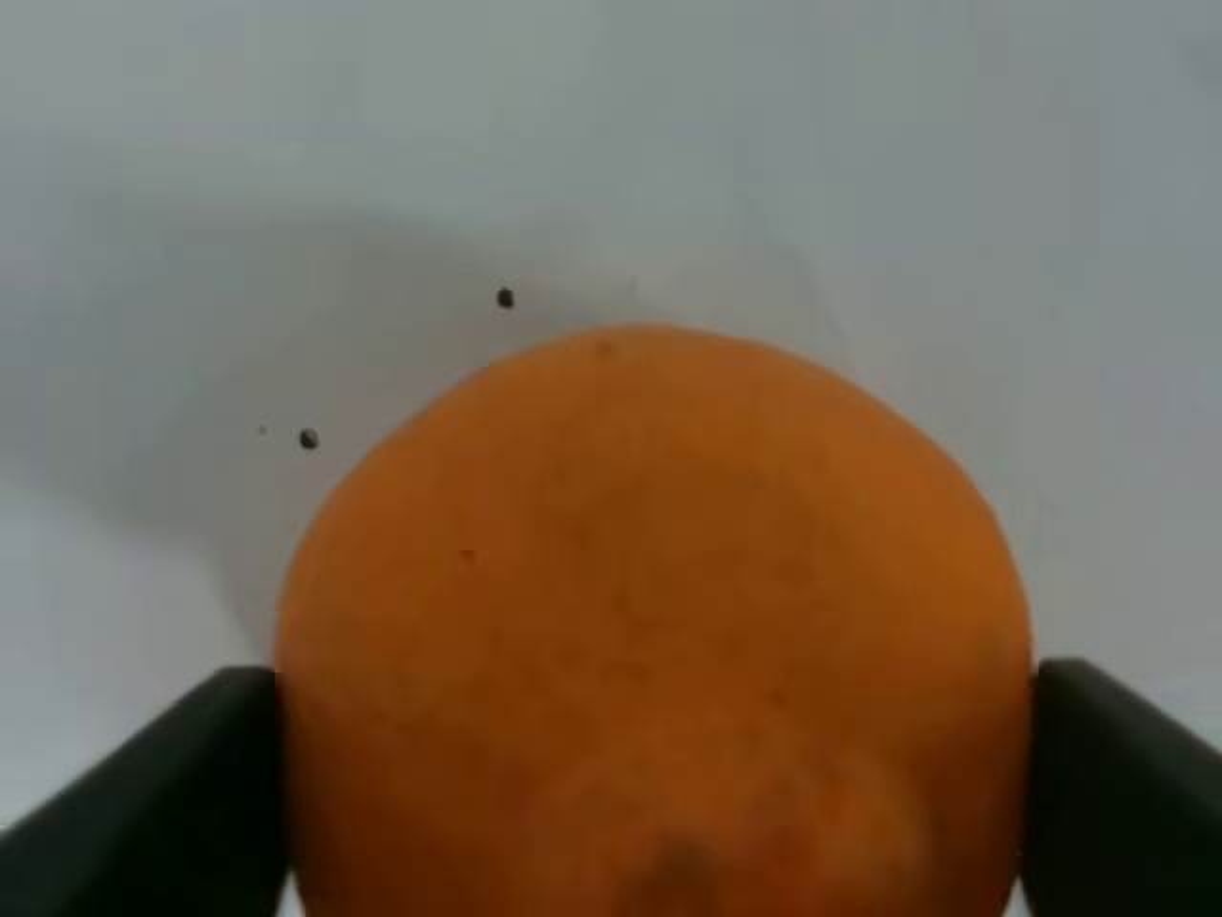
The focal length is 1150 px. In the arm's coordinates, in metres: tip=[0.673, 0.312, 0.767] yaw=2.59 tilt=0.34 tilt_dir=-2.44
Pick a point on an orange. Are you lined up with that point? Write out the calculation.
Orange: pixel (650, 553)
Spot straight below the gripper: (653, 747)
Offset right in the picture ≈ -0.001 m
Offset up in the picture ≈ 0.022 m
Picture right, in the arm's axes = (cos(yaw), sin(yaw)) = (cos(2.59), sin(2.59)) = (-0.852, 0.524)
Picture up, in the arm's axes = (-sin(yaw), cos(yaw)) = (-0.524, -0.852)
Move = offset right × picture right + offset up × picture up = -0.001 × (-0.852, 0.524) + 0.022 × (-0.524, -0.852) = (-0.011, -0.019) m
Goal = tip + move = (0.673, 0.312) + (-0.011, -0.019) = (0.662, 0.293) m
Distance to move = √((-0.011)² + (-0.019)²) = 0.022 m
Lined up (within 0.02 m)? 0.022 ≥ 0.02, so no
